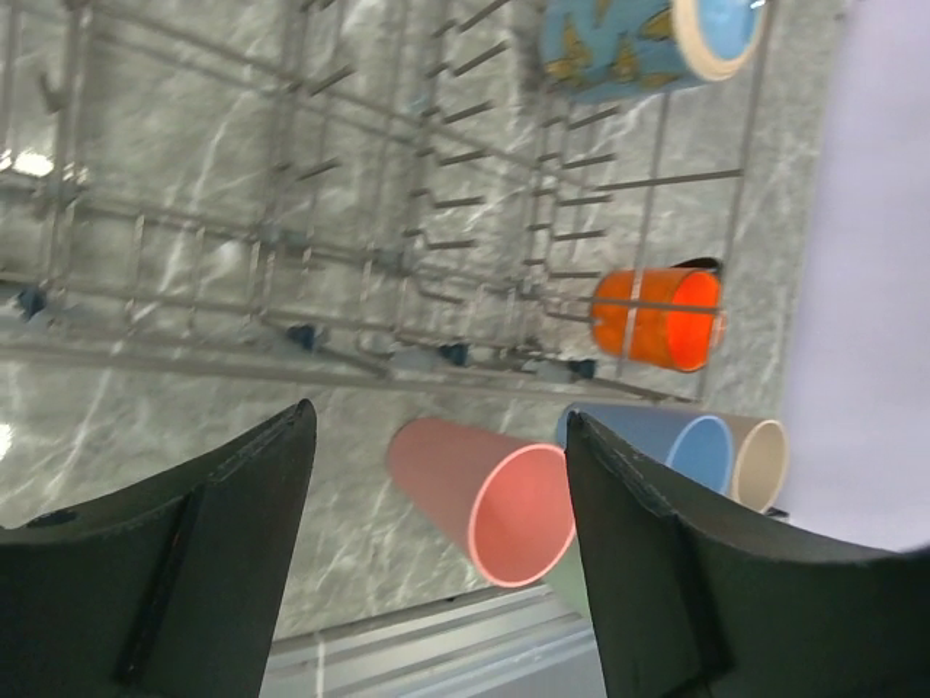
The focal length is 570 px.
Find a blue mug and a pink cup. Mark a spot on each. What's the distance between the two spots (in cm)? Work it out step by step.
Blue mug: pixel (608, 50), depth ≈ 35.3 cm
Pink cup: pixel (515, 524), depth ≈ 37.9 cm
Gap across the image ≈ 30.8 cm
Depth gap = 37.9 - 35.3 = 2.6 cm
Total distance = √(gap across the image² + depth gap²) = √(30.8² + 2.6²) = 30.9 cm
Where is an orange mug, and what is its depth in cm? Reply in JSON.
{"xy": [676, 341], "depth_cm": 50.4}
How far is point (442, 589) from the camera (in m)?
0.471
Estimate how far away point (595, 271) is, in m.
0.524
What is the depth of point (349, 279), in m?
0.388
